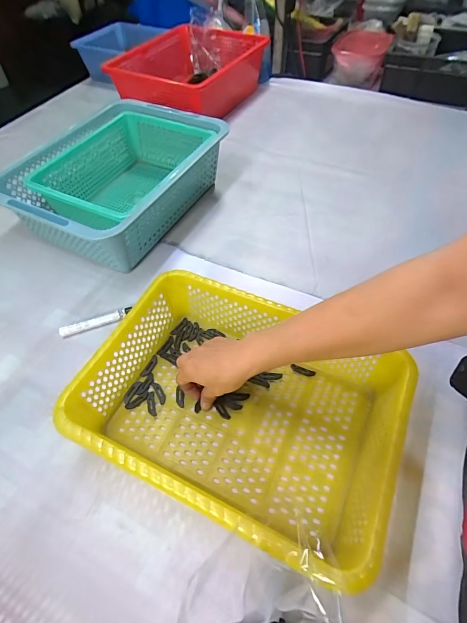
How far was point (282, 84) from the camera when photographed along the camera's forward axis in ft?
3.463

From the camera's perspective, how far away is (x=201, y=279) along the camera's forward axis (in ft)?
1.614

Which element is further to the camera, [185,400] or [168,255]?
[168,255]

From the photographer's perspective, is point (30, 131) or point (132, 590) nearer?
point (132, 590)

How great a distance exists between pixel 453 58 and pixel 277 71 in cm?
48.3

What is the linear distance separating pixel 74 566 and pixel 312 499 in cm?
26.9

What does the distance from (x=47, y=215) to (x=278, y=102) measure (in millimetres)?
808

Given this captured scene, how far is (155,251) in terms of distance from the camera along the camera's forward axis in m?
0.639

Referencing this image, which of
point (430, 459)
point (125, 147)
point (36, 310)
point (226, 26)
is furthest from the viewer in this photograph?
point (226, 26)

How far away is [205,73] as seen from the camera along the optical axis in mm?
1127

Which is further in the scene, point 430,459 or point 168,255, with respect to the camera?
point 168,255

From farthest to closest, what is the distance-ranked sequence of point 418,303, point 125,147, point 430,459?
point 125,147 > point 430,459 > point 418,303

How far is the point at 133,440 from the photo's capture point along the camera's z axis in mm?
446

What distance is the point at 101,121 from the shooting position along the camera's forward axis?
0.738 m

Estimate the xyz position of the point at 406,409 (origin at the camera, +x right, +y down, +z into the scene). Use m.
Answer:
(0.180, 0.102, 0.360)

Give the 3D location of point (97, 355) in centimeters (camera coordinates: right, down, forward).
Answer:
(-16.5, 5.3, 41.8)

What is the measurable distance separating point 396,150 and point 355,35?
54.8 cm

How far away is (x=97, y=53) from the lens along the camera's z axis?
1040 mm

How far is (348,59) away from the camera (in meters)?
1.020

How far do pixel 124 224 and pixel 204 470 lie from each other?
1.178 ft

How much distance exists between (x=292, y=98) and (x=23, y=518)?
116.2cm

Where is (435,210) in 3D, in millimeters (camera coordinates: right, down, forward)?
(418, -209, 715)

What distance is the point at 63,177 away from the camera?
2.209 feet
